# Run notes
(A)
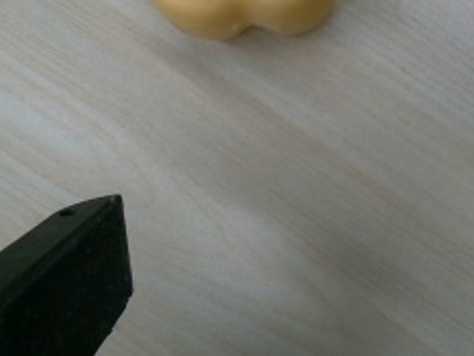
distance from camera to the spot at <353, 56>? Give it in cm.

13 cm.

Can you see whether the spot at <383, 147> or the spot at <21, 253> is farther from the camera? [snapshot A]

That would be the spot at <383, 147>.

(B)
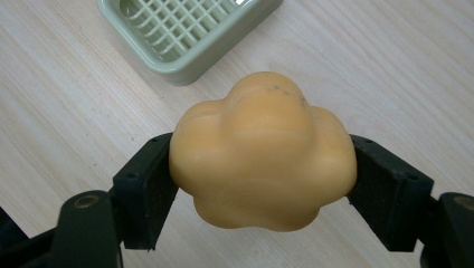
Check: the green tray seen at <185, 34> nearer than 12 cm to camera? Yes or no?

No

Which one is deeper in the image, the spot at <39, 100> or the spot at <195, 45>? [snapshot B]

The spot at <39, 100>, by depth.

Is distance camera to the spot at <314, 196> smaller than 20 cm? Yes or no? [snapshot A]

Yes

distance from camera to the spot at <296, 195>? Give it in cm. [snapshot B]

Maybe 7 cm.

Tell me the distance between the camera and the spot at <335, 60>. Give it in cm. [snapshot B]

Somewhere near 18 cm.

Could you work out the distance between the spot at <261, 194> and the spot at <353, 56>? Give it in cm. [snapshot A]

Roughly 5 cm in a straight line.

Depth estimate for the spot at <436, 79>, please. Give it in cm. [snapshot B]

About 18 cm from the camera.

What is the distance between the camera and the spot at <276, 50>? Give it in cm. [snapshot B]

19 cm.

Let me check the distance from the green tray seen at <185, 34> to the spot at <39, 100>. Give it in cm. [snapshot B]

Looks like 14 cm.

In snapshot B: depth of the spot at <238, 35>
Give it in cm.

18 cm from the camera.

